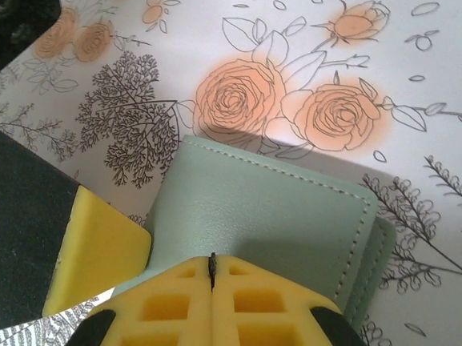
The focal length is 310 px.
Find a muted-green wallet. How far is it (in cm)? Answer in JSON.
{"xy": [303, 223], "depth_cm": 9.4}
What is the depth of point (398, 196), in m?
0.098
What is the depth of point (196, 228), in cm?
11.0
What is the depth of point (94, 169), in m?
0.156
